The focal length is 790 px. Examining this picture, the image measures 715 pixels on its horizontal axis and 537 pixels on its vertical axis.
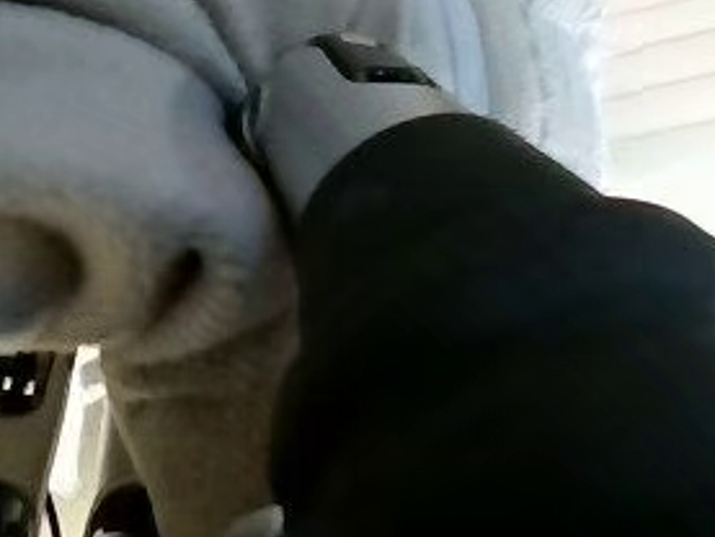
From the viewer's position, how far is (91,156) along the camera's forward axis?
0.072 metres

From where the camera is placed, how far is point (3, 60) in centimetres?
6.9

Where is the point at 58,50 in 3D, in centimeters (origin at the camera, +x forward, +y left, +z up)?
(7.3, 3.0, 2.2)

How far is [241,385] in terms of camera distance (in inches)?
3.60

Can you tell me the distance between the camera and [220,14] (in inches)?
3.36

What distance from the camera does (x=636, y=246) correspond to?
0.057 metres

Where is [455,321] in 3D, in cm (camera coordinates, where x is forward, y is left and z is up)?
(5.7, -0.6, -0.3)

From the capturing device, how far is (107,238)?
77mm

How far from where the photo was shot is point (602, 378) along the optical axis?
5.3 cm

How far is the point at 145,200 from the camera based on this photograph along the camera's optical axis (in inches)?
2.97

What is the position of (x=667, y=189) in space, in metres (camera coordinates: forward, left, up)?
(1.934, -0.685, 0.191)

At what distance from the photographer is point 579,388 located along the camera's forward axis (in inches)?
2.08
